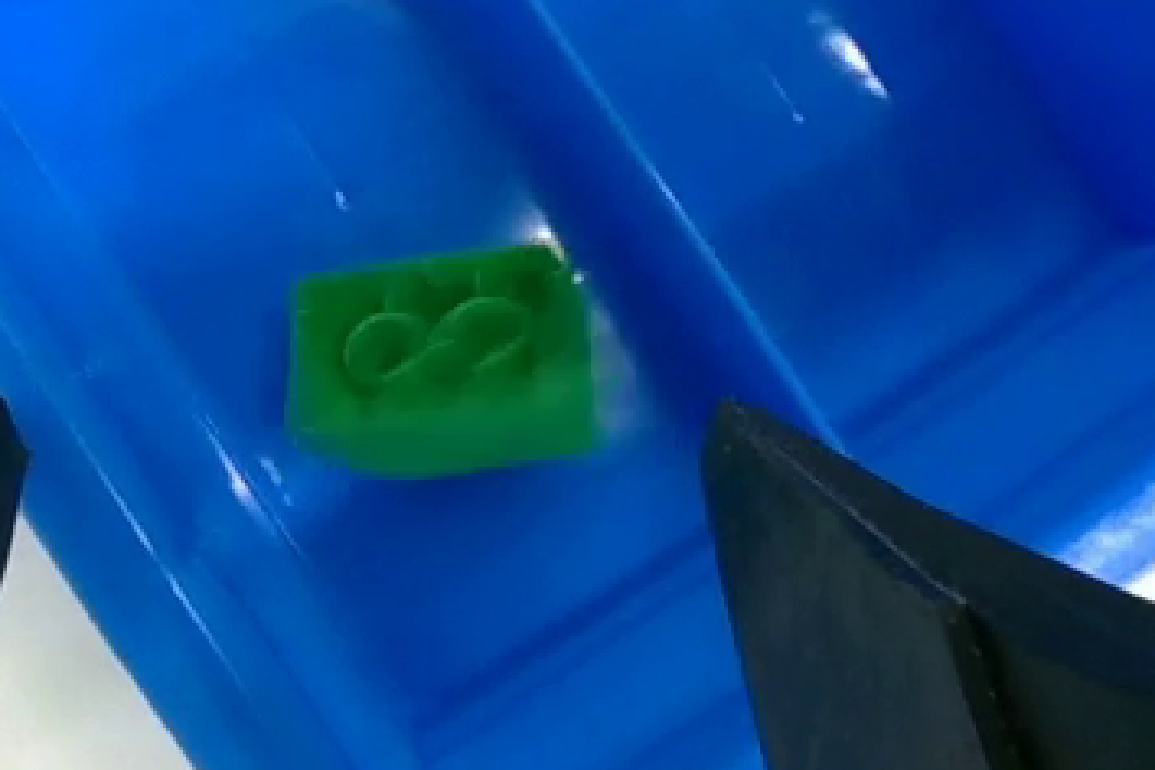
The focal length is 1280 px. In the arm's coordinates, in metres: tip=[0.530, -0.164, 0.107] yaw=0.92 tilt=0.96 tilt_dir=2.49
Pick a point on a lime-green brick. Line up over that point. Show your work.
Lime-green brick: at (442, 367)
Spot straight below the gripper: (366, 418)
Error right in the image ≈ 0.012 m
Error up in the image ≈ 0.008 m
Image right, in the arm's axes = (cos(yaw), sin(yaw)) = (cos(0.92), sin(0.92)) = (0.606, 0.796)
Image up, in the arm's axes = (-sin(yaw), cos(yaw)) = (-0.796, 0.606)
Move = error right * image right + error up * image up = 0.012 * (0.606, 0.796) + 0.008 * (-0.796, 0.606) = (0.001, 0.014) m
Target = tip + move = (0.530, -0.164) + (0.001, 0.014) = (0.531, -0.150) m
Length of the move = sqrt(0.001^2 + 0.014^2) = 0.014 m
Lined up already (within 0.02 m)? 0.014 < 0.02, so yes
